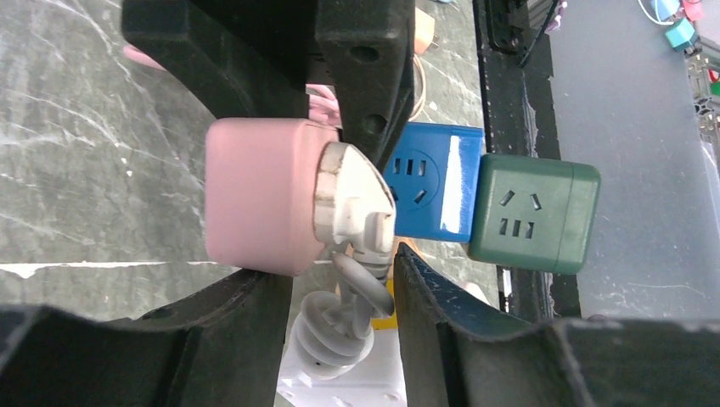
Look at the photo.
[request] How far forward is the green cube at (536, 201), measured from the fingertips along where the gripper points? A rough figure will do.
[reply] About 36 millimetres
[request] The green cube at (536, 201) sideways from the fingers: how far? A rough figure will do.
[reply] 94 millimetres to the right
